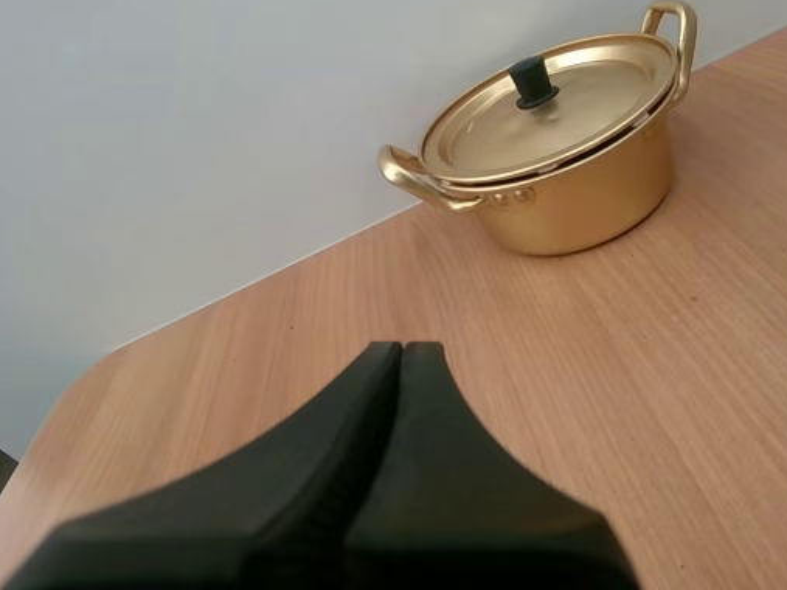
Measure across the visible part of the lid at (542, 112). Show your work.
Real size ~ 16.2 cm
Edge pixels: (427, 170), (673, 47)
Size in the image = sqrt((673 - 427)**2 + (170 - 47)**2) = 275 px
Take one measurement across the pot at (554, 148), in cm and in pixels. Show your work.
Real size ~ 11.8 cm
Edge pixels: (523, 60), (607, 239)
Size in the image = sqrt((607 - 523)**2 + (239 - 60)**2) = 198 px
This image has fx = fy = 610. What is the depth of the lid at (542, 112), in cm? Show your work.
Distance from the camera = focal length * real size / size in the image = 610 * 16.2 / 275 = 35.9 cm
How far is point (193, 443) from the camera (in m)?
0.371
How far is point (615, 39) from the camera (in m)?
0.394
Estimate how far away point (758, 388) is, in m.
0.243
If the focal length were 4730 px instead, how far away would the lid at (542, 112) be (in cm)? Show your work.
Distance from the camera = focal length * real size / size in the image = 4730 * 16.2 / 275 = 278.6 cm
